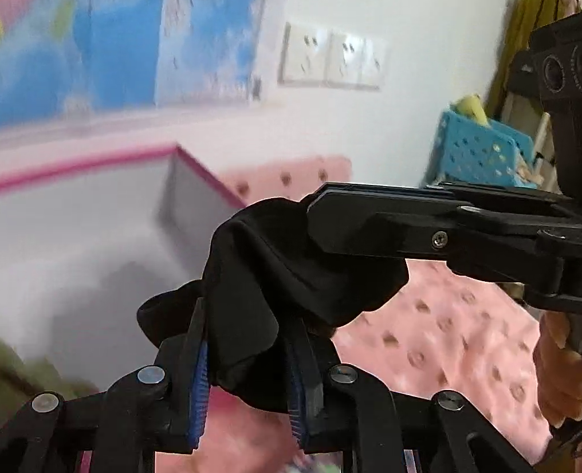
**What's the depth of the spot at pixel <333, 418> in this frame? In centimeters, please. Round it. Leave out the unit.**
7

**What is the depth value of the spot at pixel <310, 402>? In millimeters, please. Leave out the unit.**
77

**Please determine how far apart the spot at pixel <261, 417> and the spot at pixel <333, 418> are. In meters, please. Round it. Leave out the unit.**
0.22

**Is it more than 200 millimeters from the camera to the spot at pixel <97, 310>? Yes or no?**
yes

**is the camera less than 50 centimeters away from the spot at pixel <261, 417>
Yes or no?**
yes

